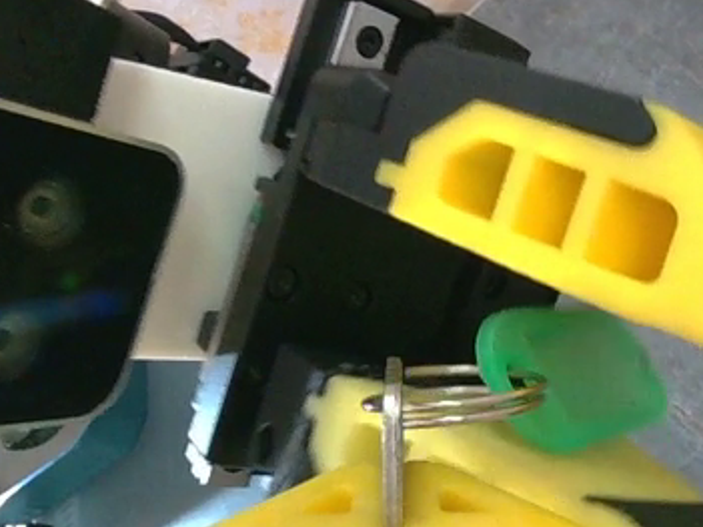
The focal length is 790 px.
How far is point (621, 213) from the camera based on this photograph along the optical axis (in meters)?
0.096

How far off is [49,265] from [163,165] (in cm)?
2.2

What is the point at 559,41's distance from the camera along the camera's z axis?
0.601m

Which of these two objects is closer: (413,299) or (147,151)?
(147,151)

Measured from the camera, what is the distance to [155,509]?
0.715 meters

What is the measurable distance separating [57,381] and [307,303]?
0.142 feet

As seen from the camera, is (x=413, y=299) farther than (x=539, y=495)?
Yes

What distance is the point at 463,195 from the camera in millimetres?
111

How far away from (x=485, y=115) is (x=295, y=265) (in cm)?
4.7

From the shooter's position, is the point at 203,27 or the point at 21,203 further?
the point at 203,27

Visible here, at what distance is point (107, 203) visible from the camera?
11.5 centimetres

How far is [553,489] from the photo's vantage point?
0.099 meters

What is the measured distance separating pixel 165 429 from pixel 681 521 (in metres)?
0.697

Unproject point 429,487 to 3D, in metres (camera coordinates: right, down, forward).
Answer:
(0.008, 0.024, 0.085)

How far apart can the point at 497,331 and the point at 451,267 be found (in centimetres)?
2.8

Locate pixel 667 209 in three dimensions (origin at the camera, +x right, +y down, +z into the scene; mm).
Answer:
(40, -7, 97)

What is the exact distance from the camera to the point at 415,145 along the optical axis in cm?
11.5

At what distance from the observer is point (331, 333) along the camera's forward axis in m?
0.146

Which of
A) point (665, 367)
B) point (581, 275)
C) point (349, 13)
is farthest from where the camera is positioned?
point (665, 367)

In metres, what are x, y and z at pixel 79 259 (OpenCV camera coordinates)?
(-0.039, -0.001, 0.115)

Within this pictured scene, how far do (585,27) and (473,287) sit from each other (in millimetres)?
496

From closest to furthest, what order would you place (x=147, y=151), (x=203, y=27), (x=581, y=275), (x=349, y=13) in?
(x=581, y=275) < (x=147, y=151) < (x=349, y=13) < (x=203, y=27)

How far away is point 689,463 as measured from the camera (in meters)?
0.416
